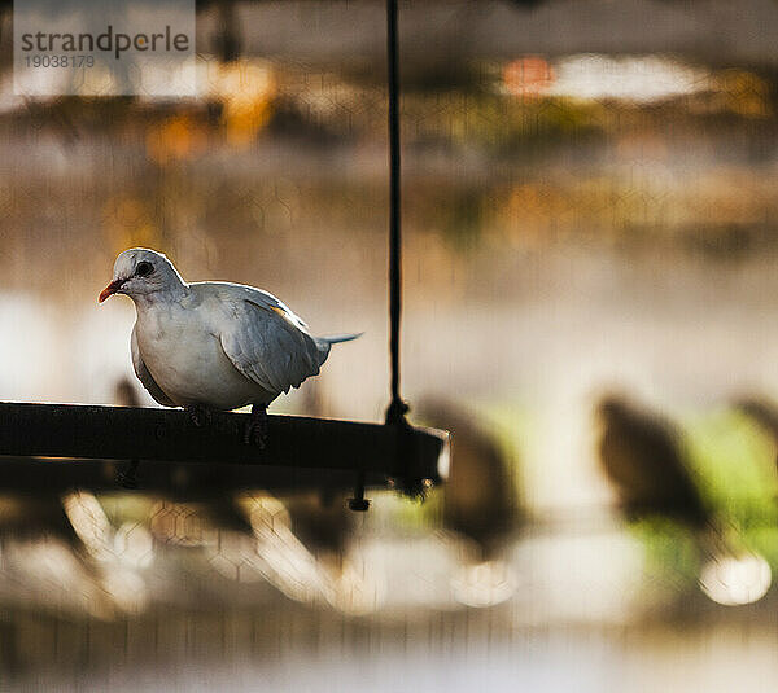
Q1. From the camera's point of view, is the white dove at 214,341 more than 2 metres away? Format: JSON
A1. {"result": false}

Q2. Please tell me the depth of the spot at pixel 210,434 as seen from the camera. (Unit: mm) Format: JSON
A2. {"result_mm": 916}

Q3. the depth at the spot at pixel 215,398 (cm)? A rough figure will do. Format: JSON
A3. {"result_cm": 112}

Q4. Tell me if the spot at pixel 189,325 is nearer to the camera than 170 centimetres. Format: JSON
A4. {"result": true}

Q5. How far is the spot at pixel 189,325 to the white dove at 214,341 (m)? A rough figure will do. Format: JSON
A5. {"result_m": 0.02}

